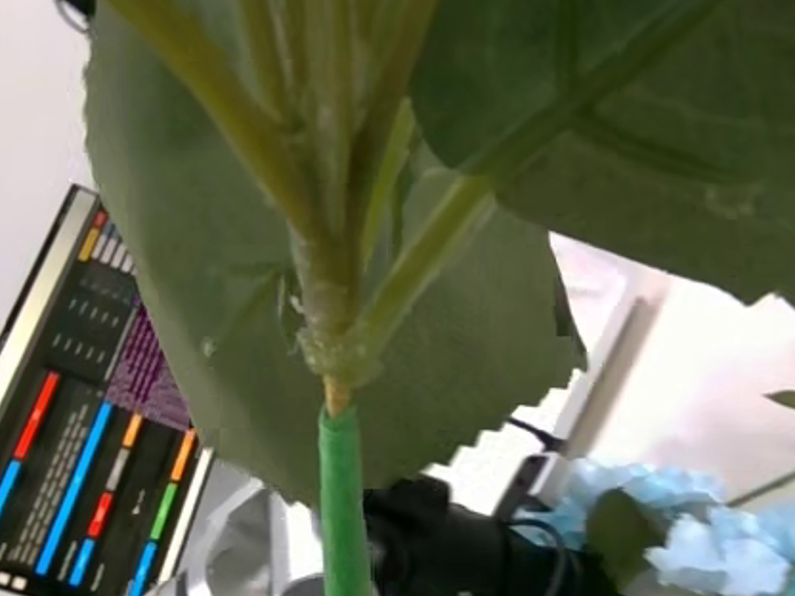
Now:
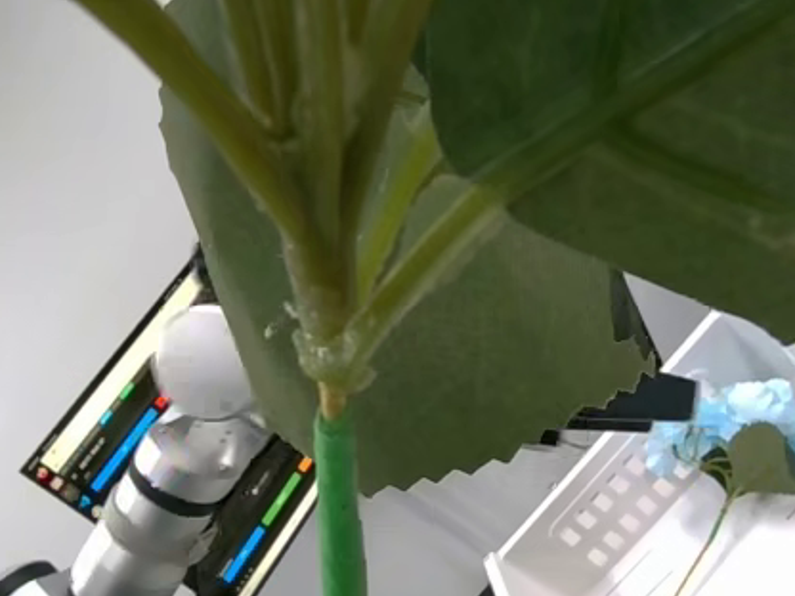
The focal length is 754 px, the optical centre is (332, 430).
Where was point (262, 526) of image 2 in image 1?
[153, 541]
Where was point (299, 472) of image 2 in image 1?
[173, 482]
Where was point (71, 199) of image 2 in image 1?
out of view
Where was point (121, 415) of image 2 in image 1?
out of view
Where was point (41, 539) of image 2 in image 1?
out of view
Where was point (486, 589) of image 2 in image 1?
hidden
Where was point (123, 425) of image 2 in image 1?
out of view
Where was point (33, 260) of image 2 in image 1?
out of view
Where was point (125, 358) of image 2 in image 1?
out of view
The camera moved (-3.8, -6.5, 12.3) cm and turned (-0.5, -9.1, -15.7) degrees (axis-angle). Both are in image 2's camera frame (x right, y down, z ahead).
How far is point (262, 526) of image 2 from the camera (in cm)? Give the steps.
Match in image 1: (153, 541)
Lens distortion: small
With the camera's turn undone = (153, 541) rotated by (0.5, 9.1, 15.7) degrees = (253, 496)
Parallax in y = 496 - 526 = -30 px
Pixels from centre = 496 - 430 = 66 px
Depth = (focal length * move down - pixels from centre * move ahead) / parallax = (754 * (-6.5) - 66 * 12.3) / (-30) = (-4901 - 811.8) / (-30) = -5712.8 / (-30) = 190.4 cm
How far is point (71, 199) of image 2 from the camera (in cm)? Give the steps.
Match in image 1: out of view, so can't triangulate
Depth by eye ~ 213.3 cm
